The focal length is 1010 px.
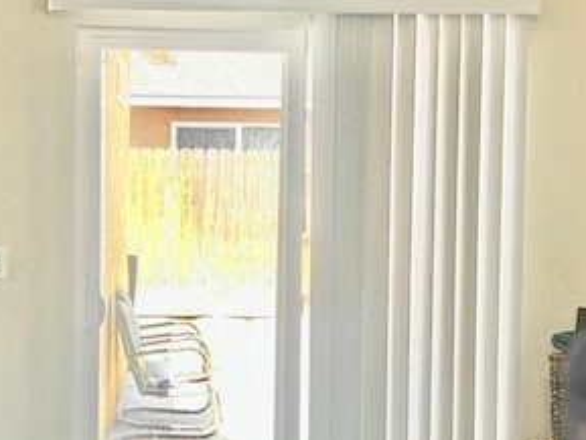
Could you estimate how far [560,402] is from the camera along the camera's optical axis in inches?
122

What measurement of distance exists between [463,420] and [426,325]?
33 centimetres

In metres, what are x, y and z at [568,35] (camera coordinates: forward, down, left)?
(3.33, -0.60, -0.90)

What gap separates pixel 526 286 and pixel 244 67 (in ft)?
3.86

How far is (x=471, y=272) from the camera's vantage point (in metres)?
3.30

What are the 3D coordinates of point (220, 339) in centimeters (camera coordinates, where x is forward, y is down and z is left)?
(339, 40, 25)

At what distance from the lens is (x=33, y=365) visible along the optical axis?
10.9 ft

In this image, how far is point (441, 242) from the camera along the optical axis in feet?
10.8

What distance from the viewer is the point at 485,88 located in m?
3.28

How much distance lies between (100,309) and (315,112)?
3.16ft

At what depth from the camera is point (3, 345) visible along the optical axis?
330 centimetres

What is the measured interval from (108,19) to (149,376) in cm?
120

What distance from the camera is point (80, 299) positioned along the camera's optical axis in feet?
10.9

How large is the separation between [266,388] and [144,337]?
443 millimetres

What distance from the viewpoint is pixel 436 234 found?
330cm

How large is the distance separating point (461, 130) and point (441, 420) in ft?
3.10

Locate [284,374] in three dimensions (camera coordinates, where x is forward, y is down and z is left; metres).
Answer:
(3.37, 0.51, 0.03)

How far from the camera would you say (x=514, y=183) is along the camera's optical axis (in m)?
3.32
